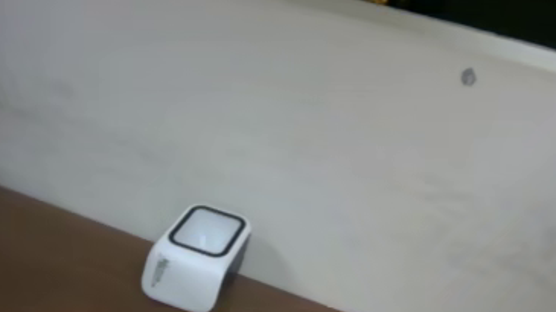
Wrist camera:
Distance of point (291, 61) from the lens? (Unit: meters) 0.645 meters
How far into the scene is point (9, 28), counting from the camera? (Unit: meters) 0.767 meters
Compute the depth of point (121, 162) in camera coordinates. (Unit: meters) 0.732 meters
